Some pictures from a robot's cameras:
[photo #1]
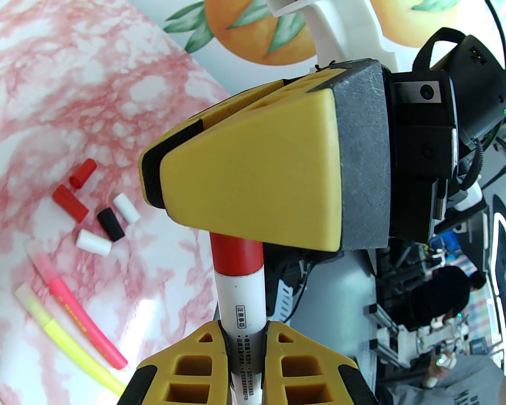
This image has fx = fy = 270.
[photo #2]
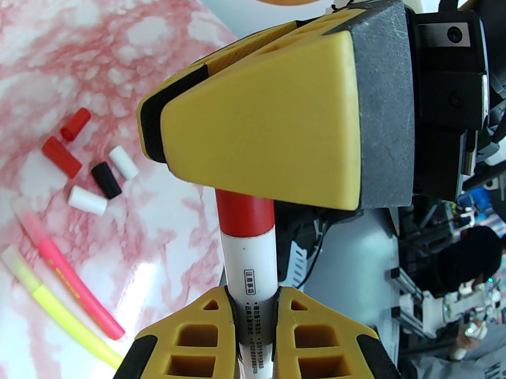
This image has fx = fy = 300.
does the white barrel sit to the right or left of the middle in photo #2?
left
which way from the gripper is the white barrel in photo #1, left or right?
left
